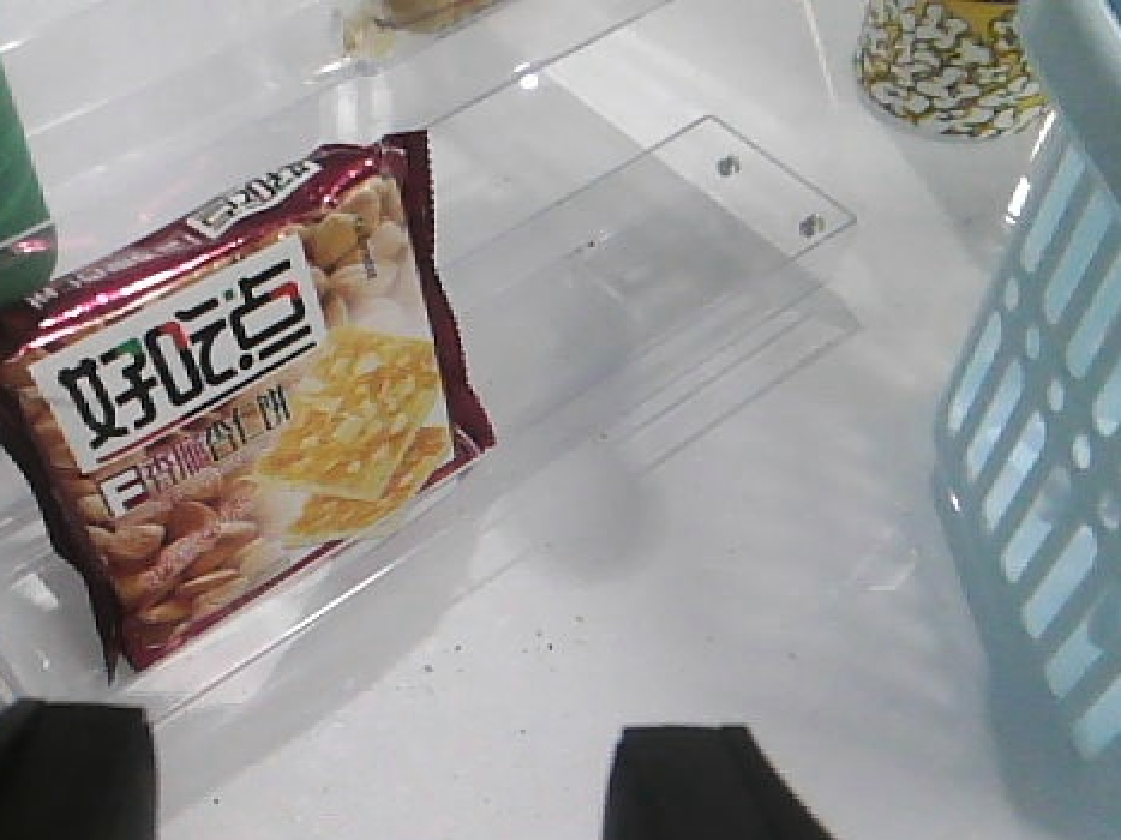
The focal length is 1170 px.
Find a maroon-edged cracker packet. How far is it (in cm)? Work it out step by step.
Pixel: (229, 402)
Opposite edges: (40, 506), (439, 285)
Span in pixels = √((439 − 40)² + (506 − 285)²) = 456 px
Real span ≈ 13.5 cm
Distance from the camera = focal length × real span / span in pixels = 1170 × 13.5 / 456 = 34.6 cm
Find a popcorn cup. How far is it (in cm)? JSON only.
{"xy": [942, 66], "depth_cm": 49.1}
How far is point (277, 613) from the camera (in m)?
0.39
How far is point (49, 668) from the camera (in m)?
0.38
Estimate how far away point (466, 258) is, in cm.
48.4
